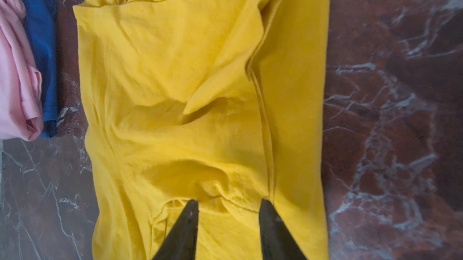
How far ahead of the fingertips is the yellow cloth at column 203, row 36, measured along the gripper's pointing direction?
8.7 centimeters
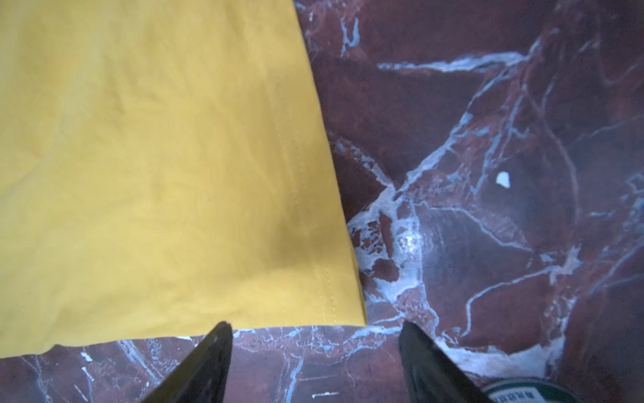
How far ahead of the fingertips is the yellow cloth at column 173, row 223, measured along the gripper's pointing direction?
4.4 centimeters
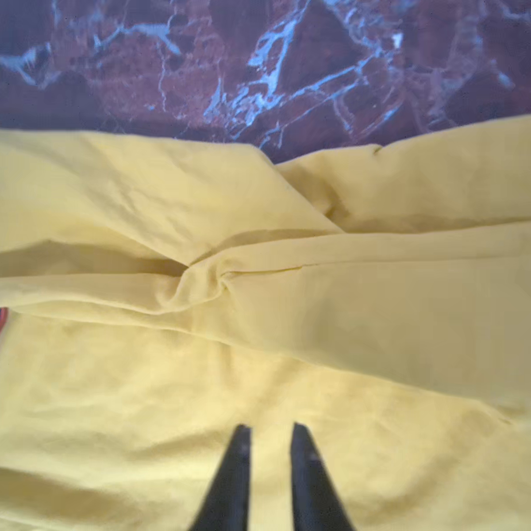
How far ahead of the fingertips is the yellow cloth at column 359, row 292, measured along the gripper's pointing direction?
4.8 centimeters
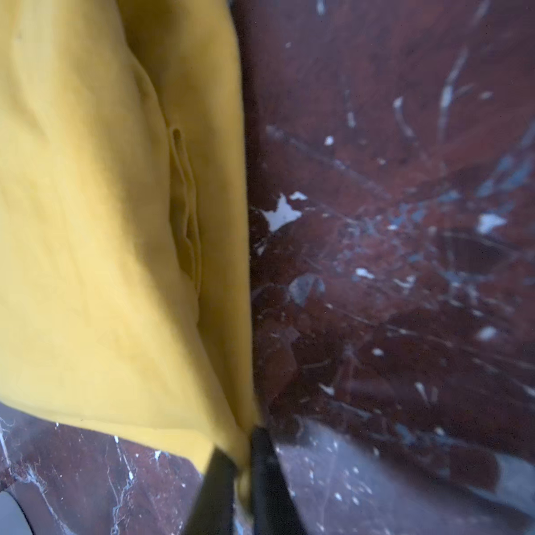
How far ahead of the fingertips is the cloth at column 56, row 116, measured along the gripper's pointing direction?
2.6 centimeters
